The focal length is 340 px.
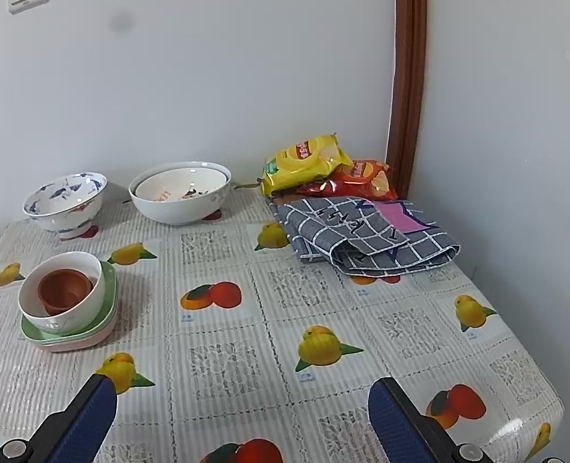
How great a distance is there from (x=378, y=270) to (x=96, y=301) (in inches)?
15.33

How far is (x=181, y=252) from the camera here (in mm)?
533

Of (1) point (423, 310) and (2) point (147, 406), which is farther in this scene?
(1) point (423, 310)

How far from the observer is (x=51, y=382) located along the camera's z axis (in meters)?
0.304

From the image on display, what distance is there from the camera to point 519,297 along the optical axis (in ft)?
1.737

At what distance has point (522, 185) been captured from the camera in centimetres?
50.6

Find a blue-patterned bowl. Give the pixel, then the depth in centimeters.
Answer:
[65, 199], 62.0 centimeters

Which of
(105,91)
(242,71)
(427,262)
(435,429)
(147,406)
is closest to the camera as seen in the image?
(435,429)

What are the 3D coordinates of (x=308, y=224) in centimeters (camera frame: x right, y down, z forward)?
(3.6, -1.0, 51.2)

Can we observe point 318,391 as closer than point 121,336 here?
Yes

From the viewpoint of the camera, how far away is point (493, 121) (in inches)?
21.54

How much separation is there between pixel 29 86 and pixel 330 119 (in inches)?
26.43

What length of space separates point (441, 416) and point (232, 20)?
29.50 inches

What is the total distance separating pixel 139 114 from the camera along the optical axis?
0.642 metres

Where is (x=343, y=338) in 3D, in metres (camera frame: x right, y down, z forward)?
(0.074, 0.129, 0.402)

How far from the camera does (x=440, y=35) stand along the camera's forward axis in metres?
0.618

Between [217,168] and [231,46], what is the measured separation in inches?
10.45

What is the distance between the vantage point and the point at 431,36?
2.115ft
